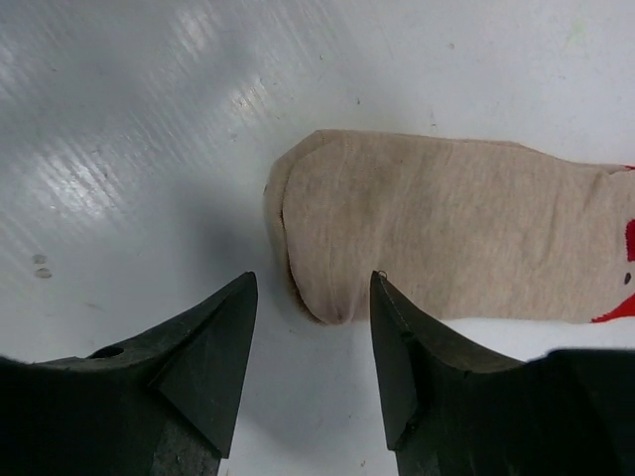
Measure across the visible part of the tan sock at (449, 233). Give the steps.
Physical size ≈ 8.3 cm
Endpoints: (449, 140), (449, 317)
Size in pixels = 317 - 140 = 177 px
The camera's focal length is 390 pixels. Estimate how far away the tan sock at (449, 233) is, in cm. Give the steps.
Depth = focal length * physical size / size in pixels = 390 * 8.3 / 177 = 18.3 cm
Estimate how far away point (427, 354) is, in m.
0.075
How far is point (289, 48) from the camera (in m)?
0.145
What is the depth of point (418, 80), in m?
0.162
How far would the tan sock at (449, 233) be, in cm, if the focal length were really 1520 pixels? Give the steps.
Depth = focal length * physical size / size in pixels = 1520 * 8.3 / 177 = 71.3 cm
